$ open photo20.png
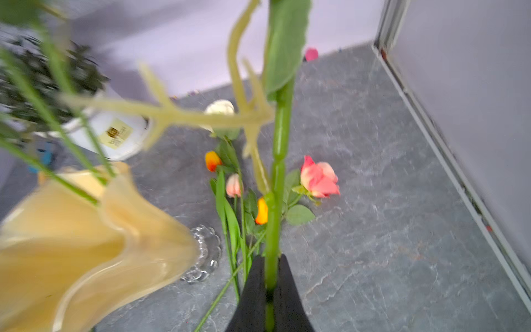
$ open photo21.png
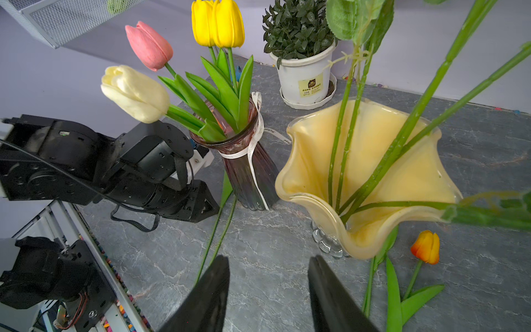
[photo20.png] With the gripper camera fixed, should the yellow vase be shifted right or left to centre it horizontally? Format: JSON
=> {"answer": "right"}
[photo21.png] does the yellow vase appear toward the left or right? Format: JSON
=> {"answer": "right"}
